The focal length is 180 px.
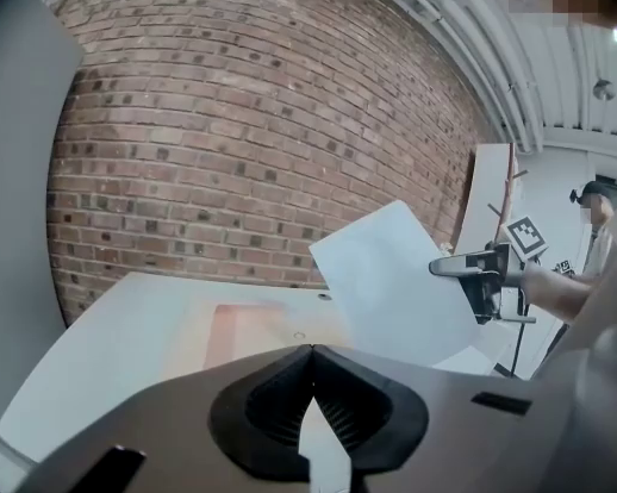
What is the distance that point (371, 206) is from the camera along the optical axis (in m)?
0.791

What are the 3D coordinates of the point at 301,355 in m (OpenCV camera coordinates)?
(-0.004, 0.061, 0.091)

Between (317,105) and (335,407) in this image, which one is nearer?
(335,407)

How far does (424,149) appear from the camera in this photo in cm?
83.6

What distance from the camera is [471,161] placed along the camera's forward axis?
1054 mm

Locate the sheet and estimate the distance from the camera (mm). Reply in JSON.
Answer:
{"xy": [394, 286], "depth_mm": 272}

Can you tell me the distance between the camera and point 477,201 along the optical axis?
3.182 ft

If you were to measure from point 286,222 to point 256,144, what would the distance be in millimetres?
293

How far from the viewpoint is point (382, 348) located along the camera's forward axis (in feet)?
0.784

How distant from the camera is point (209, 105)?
0.466m

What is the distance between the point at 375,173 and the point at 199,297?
843 mm

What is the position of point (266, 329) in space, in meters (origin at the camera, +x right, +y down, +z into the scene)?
(-0.110, 0.214, 0.432)

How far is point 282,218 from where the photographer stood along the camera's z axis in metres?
0.660

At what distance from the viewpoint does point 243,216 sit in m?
0.606

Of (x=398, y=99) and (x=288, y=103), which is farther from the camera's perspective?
(x=398, y=99)

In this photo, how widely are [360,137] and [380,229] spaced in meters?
0.564

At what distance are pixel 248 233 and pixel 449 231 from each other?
1330mm

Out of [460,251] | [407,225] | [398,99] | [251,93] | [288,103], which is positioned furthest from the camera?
[460,251]
